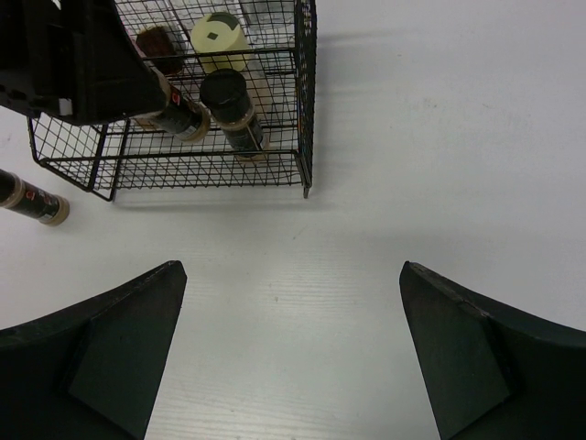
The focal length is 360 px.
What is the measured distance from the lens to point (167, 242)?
416 millimetres

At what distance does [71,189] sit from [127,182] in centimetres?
7.9

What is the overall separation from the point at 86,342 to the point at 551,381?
0.093 m

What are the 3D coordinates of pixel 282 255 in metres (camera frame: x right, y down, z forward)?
(-0.008, 0.040, 0.390)

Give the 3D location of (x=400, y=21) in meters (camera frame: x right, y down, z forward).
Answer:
(0.143, -0.255, 0.463)

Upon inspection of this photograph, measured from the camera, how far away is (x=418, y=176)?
39.5 centimetres

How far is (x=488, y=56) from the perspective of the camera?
0.427 meters

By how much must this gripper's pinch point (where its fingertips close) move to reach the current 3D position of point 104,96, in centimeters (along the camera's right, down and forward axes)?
(-11.5, -9.7, 7.4)

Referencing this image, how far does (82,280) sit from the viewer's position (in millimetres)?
418

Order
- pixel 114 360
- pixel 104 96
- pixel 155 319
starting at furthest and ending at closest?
pixel 104 96 > pixel 155 319 > pixel 114 360

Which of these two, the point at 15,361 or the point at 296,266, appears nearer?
the point at 15,361

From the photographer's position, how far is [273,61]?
0.461 meters

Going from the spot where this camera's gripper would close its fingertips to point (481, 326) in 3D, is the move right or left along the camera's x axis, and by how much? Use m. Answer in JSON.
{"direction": "right", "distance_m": 0.045}

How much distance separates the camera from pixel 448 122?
409 millimetres

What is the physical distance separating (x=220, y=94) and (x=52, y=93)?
132 mm

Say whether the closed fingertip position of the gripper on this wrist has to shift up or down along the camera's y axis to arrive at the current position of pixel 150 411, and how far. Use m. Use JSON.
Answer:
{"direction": "down", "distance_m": 0.042}

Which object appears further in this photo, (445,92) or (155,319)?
(445,92)

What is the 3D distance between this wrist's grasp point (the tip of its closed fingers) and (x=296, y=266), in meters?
0.237

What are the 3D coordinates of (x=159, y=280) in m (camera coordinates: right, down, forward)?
(-0.045, 0.021, 0.124)

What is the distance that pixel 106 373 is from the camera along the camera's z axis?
0.293 ft

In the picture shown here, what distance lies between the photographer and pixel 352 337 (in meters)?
0.353

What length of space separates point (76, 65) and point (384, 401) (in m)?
0.351

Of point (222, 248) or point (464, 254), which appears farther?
point (222, 248)

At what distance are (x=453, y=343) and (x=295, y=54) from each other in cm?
25.4

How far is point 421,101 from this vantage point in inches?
16.65

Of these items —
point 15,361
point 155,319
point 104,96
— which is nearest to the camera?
point 15,361

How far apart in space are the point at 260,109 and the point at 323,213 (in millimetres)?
137
